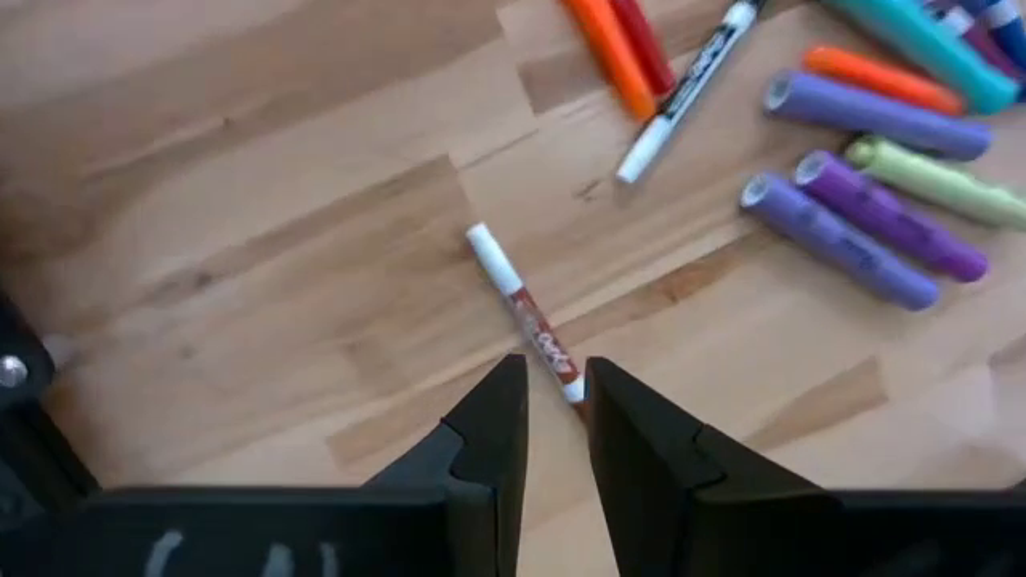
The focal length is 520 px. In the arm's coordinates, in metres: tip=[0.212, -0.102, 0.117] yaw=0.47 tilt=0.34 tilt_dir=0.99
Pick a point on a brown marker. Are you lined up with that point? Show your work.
Brown marker: at (525, 313)
Going straight down, the gripper lands at: (459, 291)
Gap right in the image ~ 0.027 m
Gap up in the image ~ -0.010 m
Image right, in the arm's axes = (cos(yaw), sin(yaw)) = (cos(0.47), sin(0.47)) = (0.892, 0.453)
Image up, in the arm's axes = (-sin(yaw), cos(yaw)) = (-0.453, 0.892)
Move = gap right * image right + gap up * image up = 0.027 * (0.892, 0.453) + (-0.010) * (-0.453, 0.892) = (0.029, 0.003) m
New position = tip + move = (0.212, -0.102) + (0.029, 0.003) = (0.241, -0.099) m
Distance to move = sqrt(0.029**2 + 0.003**2) = 0.029 m
Lined up (within 0.02 m)? 0.029 >= 0.02, so no
